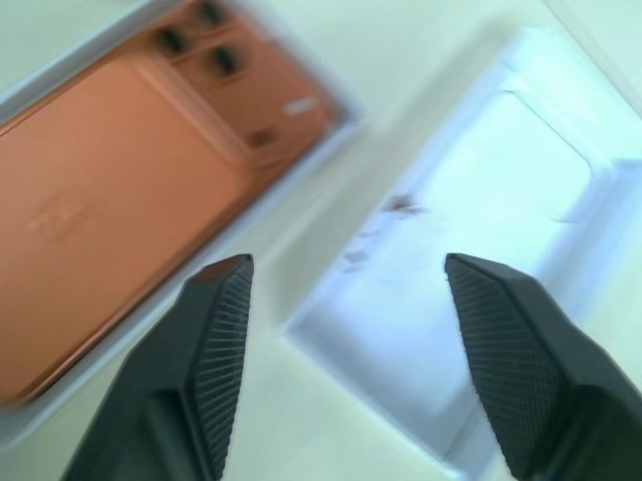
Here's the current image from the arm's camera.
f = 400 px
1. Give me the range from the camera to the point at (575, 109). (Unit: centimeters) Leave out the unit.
23.2
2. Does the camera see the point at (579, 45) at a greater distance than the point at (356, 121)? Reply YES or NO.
YES.
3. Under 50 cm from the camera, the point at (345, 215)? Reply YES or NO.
YES.
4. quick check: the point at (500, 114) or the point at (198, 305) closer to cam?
point at (198, 305)
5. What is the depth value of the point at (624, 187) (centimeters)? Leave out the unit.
23.0
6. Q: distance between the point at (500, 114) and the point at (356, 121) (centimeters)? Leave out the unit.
8.6
